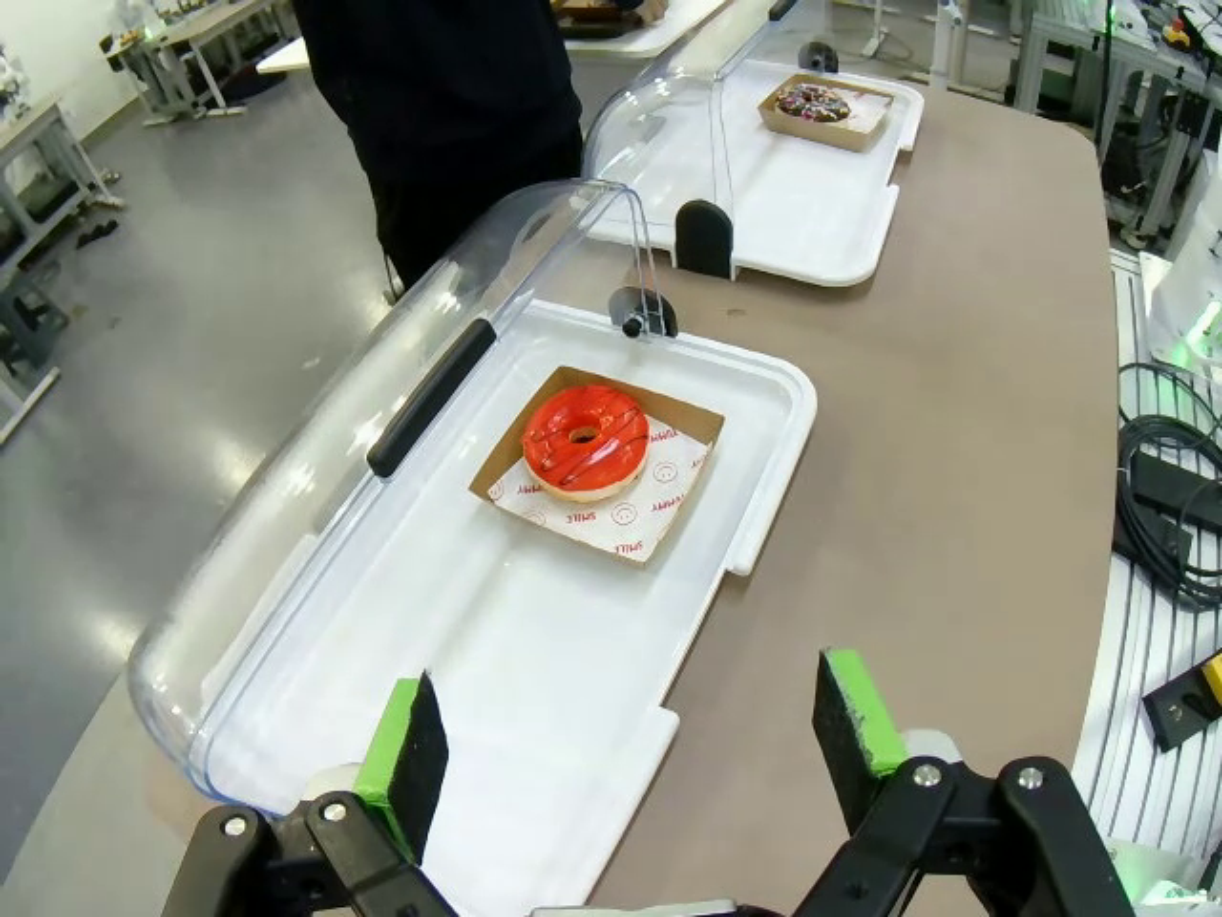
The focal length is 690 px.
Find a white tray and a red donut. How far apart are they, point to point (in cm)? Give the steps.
White tray: at (554, 644), depth ≈ 43.9 cm
Red donut: at (587, 438), depth ≈ 49.3 cm
Gap in the image plane ≈ 13.7 cm
Depth gap = 49.3 - 43.9 = 5.4 cm
Straight-line distance = sqrt(gap in the image plane^2 + depth gap^2) = sqrt(13.7^2 + 5.4^2) = 14.7 cm
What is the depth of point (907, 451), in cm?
49.0
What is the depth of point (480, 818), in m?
0.38
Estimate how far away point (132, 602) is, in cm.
162.2
